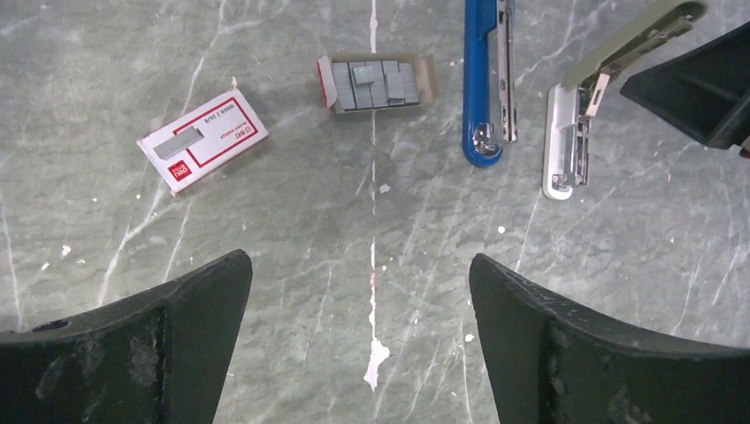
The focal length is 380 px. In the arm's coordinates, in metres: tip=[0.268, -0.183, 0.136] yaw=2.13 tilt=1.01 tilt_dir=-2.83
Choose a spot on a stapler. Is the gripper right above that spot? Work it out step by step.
Stapler: at (668, 18)
Going straight down, the gripper lands at: (298, 251)
Gap right in the picture ~ 0.227 m
Gap up in the picture ~ 0.161 m
Picture right, in the arm's axes = (cos(yaw), sin(yaw)) = (cos(2.13), sin(2.13)) = (-0.531, 0.848)
Picture up, in the arm's axes = (-sin(yaw), cos(yaw)) = (-0.848, -0.531)
Move = gap right * picture right + gap up * picture up = 0.227 * (-0.531, 0.848) + 0.161 * (-0.848, -0.531) = (-0.257, 0.107) m
Target = tip + move = (0.268, -0.183) + (-0.257, 0.107) = (0.011, -0.076) m
Distance to move = sqrt((-0.257)**2 + 0.107**2) = 0.278 m
Lined up (within 0.02 m)? 0.278 >= 0.02, so no
